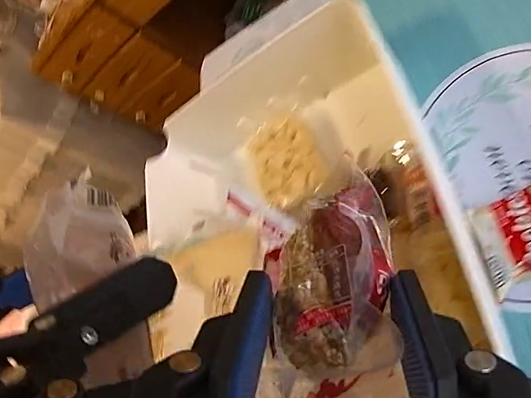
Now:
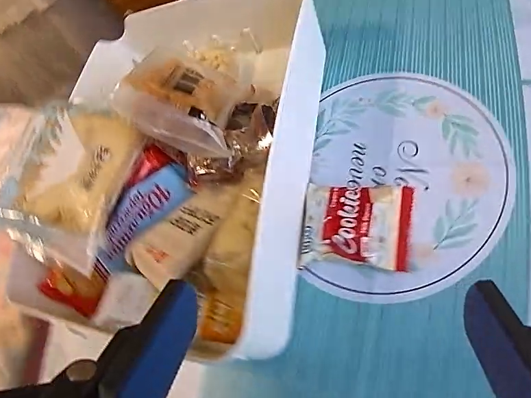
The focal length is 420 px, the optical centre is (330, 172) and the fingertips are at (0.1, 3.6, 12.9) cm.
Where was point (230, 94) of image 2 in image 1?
[326, 158]
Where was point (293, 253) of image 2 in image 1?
[491, 291]
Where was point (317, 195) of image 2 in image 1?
[482, 220]
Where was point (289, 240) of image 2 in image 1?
[488, 283]
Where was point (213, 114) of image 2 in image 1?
[324, 187]
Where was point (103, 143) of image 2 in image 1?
[218, 275]
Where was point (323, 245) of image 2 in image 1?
[516, 269]
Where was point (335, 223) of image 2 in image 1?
[518, 241]
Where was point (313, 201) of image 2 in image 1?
[482, 228]
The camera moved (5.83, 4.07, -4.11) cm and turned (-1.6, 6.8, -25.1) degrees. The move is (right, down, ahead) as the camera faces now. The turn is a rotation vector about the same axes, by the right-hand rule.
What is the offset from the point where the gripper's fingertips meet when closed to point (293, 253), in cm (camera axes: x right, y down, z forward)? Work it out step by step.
In image 1: (491, 291)
Lens distortion: too large to triangulate
Depth ≈ 29.2 cm
Right of the camera = (x − centre x) × depth / focal length = (293 − 330) × 29.2 / 420 = -2.6 cm
Down from the camera = (y − centre y) × depth / focal length = (253 − 172) × 29.2 / 420 = 5.6 cm
From the fingertips = (right, down, depth) − fingertips = (-2.6, 5.6, 29.2) − (0.1, 3.6, 12.9) = (-2.7, 2.0, 16.3) cm
Between the fingers? no
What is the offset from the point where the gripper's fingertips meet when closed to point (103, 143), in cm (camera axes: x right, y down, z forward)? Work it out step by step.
In image 1: (218, 275)
Lens distortion: too large to triangulate
Depth ≈ 30.8 cm
Right of the camera ≈ -18.7 cm
Down from the camera ≈ -2.4 cm
From the fingertips = (right, down, depth) − fingertips = (-18.7, -2.4, 30.8) − (0.1, 3.6, 12.9) = (-18.8, -6.0, 17.9) cm
Between the fingers? no
